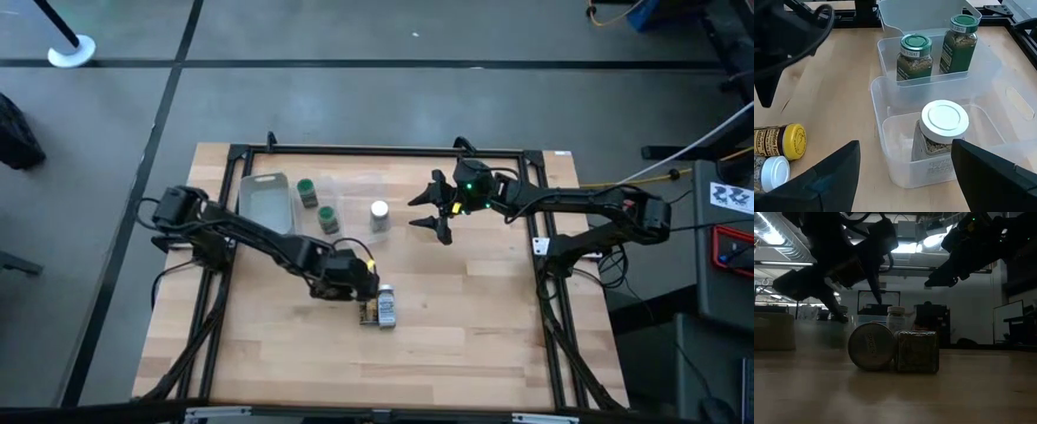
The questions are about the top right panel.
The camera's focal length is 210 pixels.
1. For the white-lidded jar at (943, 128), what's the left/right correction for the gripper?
right by 4.0cm
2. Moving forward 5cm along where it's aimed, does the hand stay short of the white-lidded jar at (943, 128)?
yes
